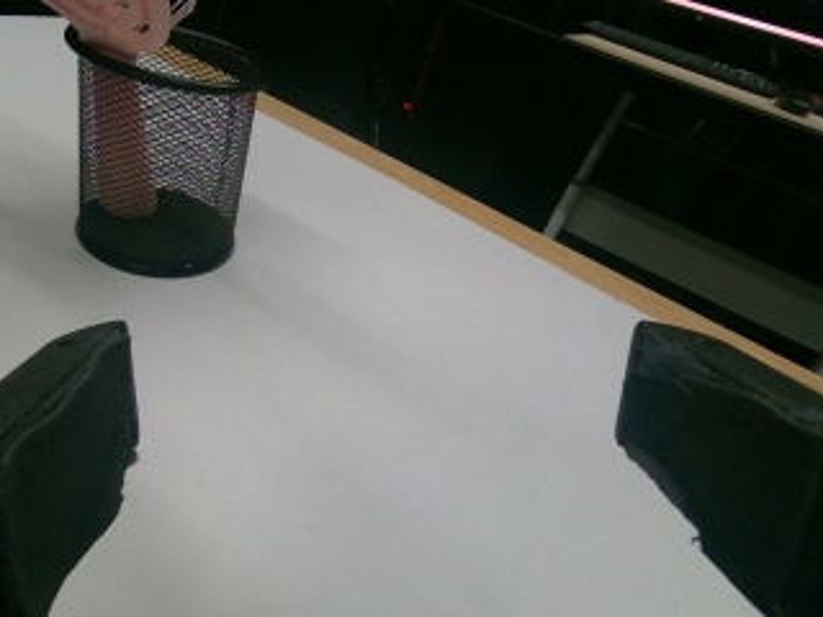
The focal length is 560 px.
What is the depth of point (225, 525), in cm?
18.4
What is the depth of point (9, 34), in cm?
50.2
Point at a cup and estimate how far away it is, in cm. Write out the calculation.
Location: (160, 155)
Endpoints: (81, 152), (245, 152)
Size in pixels = 245 - 81 = 164 px
Physical size: about 7.5 cm
Distance from the camera = focal length * physical size / size in pixels = 560 * 7.5 / 164 = 25.6 cm
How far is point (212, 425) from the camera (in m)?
0.215
